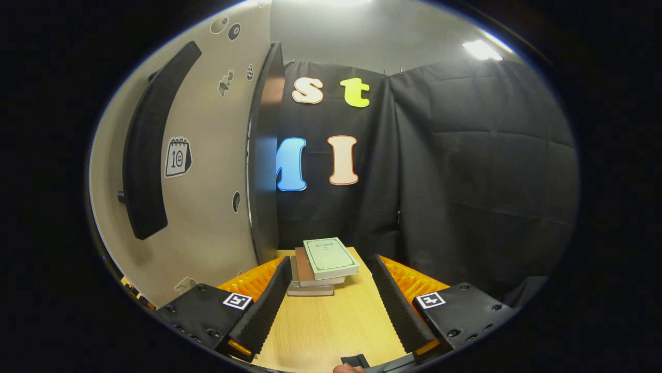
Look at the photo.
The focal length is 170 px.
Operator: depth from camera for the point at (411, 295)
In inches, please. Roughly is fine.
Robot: 3 inches
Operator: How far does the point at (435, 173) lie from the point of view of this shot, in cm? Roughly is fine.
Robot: 66 centimeters
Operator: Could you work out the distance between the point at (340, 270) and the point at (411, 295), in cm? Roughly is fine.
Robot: 47 centimeters
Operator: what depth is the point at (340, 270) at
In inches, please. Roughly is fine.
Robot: 19 inches
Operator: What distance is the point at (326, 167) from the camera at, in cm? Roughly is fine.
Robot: 81 centimeters
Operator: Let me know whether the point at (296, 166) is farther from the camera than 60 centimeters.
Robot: Yes
